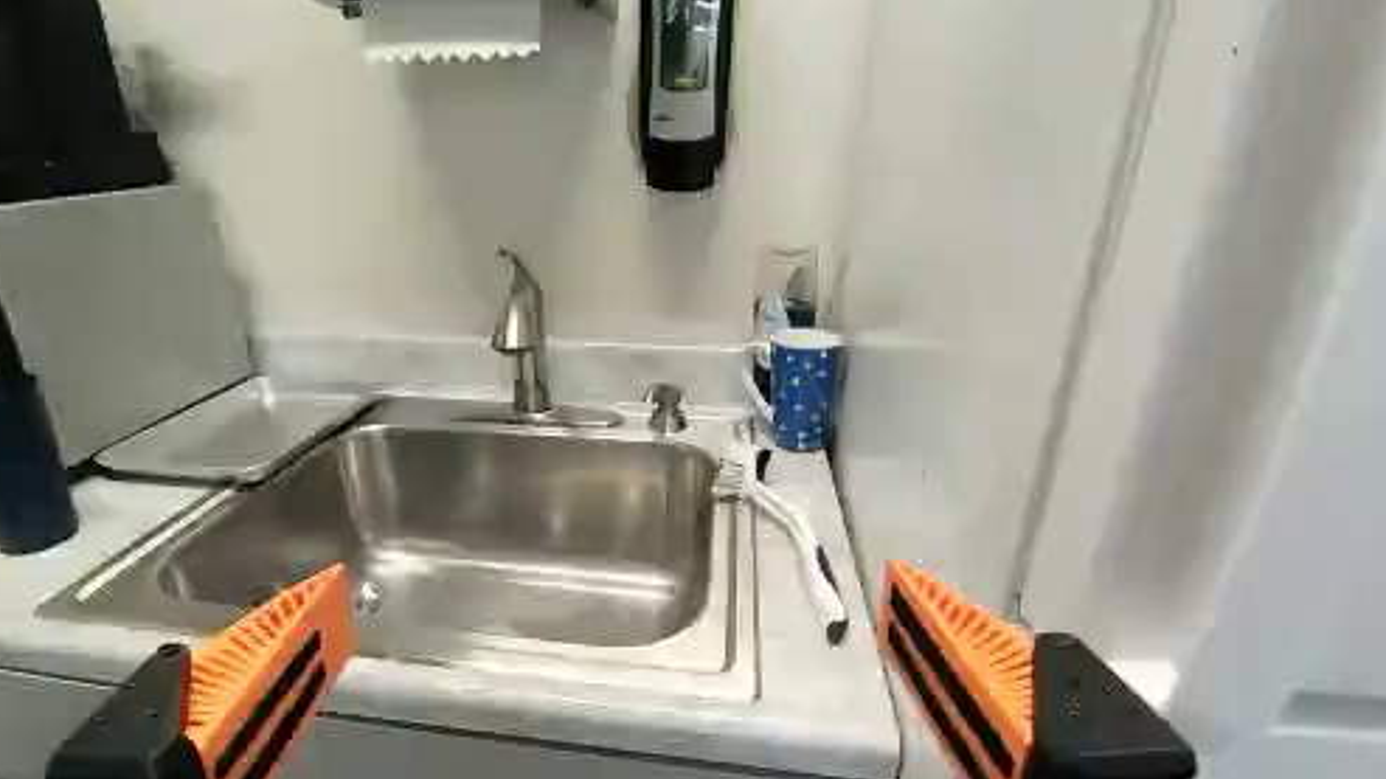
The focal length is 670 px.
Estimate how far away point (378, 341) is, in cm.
103.6
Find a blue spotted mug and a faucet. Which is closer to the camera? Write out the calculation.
Blue spotted mug: at (799, 358), depth ~ 78.9 cm
Faucet: at (518, 338), depth ~ 92.3 cm
Depths: 78.9 < 92.3
Closer: blue spotted mug
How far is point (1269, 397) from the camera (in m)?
0.17
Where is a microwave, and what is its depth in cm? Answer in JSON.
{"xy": [108, 296], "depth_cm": 80.0}
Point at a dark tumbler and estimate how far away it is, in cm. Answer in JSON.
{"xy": [1, 431], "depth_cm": 60.5}
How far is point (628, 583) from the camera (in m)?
0.90
